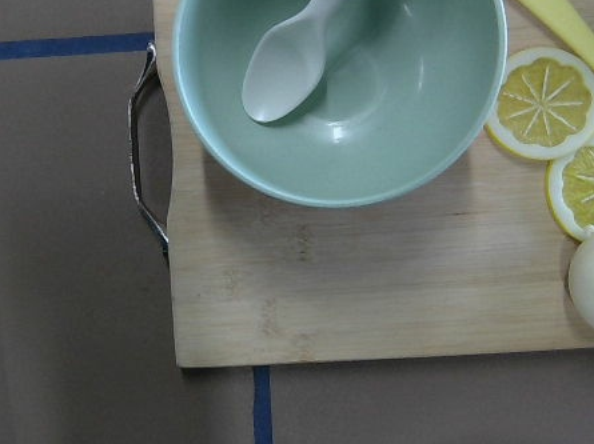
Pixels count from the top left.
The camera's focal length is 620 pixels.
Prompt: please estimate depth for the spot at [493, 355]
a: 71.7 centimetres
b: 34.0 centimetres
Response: b

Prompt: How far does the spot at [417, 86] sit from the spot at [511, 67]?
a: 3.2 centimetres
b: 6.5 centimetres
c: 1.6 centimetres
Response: b

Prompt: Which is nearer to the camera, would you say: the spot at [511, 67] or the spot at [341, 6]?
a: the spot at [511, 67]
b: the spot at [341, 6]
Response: b

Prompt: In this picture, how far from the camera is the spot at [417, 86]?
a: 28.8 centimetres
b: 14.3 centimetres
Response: a

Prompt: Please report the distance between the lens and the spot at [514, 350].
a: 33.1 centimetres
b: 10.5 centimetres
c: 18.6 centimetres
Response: a

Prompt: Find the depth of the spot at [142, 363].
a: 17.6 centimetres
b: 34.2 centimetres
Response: b

